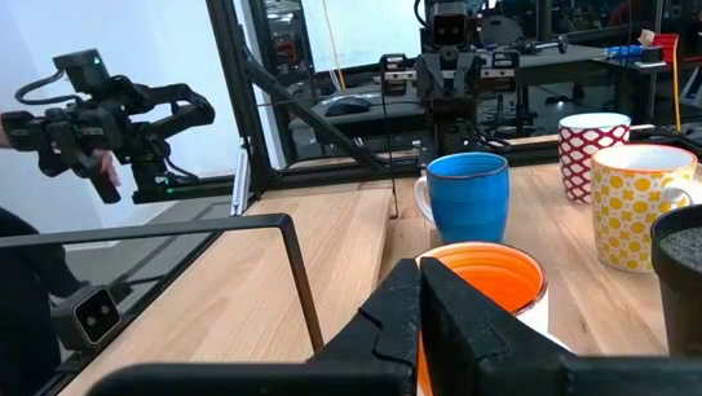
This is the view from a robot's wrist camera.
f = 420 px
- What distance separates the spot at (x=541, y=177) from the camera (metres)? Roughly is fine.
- 0.65 m
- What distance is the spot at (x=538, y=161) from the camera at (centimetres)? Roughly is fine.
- 73 cm
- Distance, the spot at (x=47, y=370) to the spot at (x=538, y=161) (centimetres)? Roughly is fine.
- 74 cm
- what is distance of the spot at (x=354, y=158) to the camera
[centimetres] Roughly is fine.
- 79 cm
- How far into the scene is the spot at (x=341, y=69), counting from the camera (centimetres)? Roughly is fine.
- 306 cm
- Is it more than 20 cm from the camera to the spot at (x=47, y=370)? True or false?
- True
